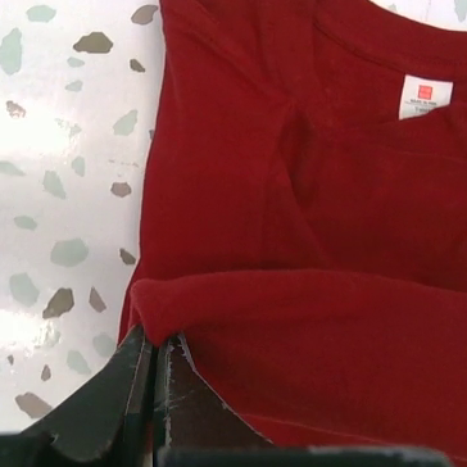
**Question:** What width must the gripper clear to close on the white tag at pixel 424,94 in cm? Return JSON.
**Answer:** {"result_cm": 2.4}

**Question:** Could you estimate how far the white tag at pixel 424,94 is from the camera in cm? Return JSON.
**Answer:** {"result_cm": 25.8}

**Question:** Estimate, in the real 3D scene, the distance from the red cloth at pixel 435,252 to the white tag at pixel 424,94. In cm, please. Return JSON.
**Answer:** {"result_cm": 8.2}

